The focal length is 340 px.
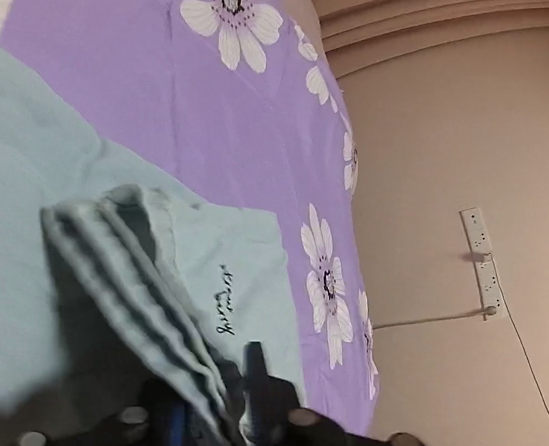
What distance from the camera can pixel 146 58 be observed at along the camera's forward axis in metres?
0.232

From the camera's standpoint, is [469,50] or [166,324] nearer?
[166,324]

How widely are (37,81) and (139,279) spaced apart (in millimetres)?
109

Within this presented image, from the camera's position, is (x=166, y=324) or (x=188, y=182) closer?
(x=166, y=324)

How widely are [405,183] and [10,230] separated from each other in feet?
4.642

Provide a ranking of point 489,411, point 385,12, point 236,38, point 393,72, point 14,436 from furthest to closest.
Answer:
point 393,72
point 385,12
point 489,411
point 236,38
point 14,436

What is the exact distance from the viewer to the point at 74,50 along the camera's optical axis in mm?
159

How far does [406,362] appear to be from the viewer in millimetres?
1076

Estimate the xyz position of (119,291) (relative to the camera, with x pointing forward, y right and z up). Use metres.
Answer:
(0.101, -0.051, -0.022)

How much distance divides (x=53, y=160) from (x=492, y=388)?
1311 mm

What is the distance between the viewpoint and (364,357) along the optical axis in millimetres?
615

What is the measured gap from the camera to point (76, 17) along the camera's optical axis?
0.543ft

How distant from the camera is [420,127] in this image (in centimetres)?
139.7

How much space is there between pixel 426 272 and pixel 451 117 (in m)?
0.733

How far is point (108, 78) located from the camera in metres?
0.184

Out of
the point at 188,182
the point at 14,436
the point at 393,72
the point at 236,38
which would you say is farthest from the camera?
the point at 393,72

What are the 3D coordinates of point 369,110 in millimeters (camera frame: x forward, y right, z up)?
(1536, 471, 555)

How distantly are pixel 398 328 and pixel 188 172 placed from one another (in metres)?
1.123

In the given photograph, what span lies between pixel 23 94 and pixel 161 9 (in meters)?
0.227

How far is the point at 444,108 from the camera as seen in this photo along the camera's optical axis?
4.481ft

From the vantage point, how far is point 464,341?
1010 millimetres

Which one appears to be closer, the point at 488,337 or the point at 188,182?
the point at 188,182

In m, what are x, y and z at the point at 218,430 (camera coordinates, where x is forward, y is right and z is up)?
(0.094, -0.017, -0.068)
